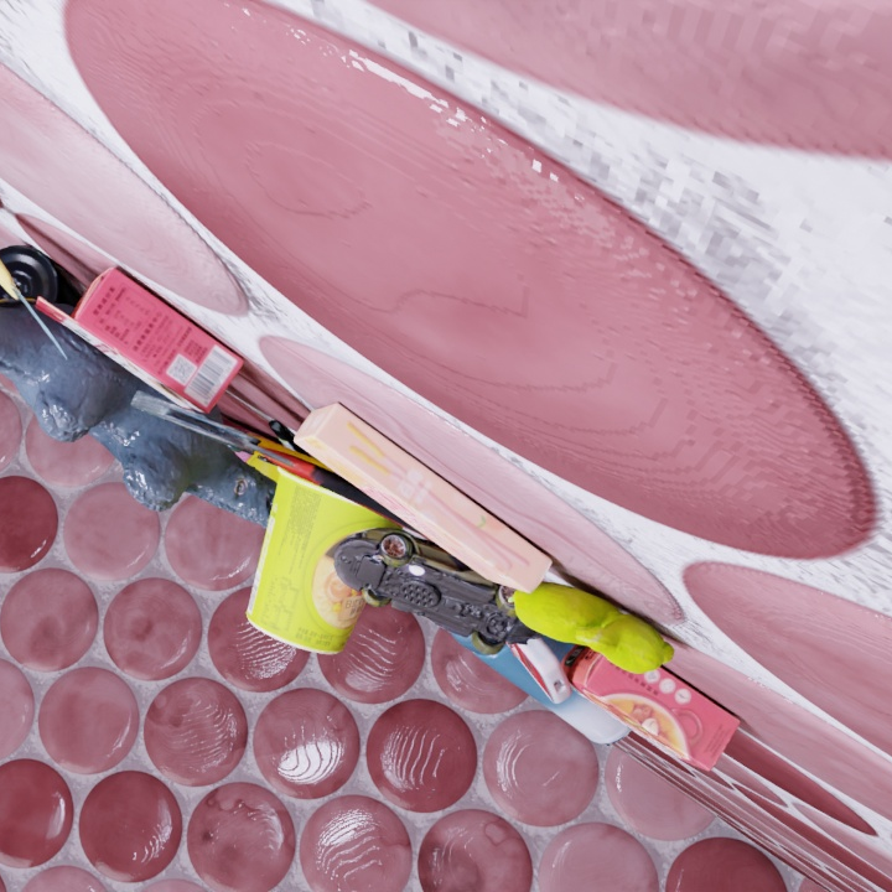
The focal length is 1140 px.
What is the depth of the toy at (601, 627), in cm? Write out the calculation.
Opposite edges: (515, 592), (671, 659)
Physical size parallel to the image plane ≈ 9.9 cm
Size in the image = sqrt((671 - 515)^2 + (659 - 592)^2) = 170 px
Distance from the camera = focal length * physical size / size in the image = 1140 * 9.9 / 170 = 66.4 cm
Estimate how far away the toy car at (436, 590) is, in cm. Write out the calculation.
Opposite edges: (335, 544), (542, 636)
Physical size parallel to the image plane ≈ 15.9 cm
Size in the image = sqrt((542 - 335)^2 + (636 - 544)^2) = 227 px
Distance from the camera = focal length * physical size / size in the image = 1140 * 15.9 / 227 = 79.9 cm
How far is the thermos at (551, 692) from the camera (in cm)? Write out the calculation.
Opposite edges: (452, 632), (608, 744)
Physical size parallel to the image plane ≈ 16.9 cm
Size in the image = sqrt((608 - 452)^2 + (744 - 632)^2) = 192 px
Distance from the camera = focal length * physical size / size in the image = 1140 * 16.9 / 192 = 100.3 cm
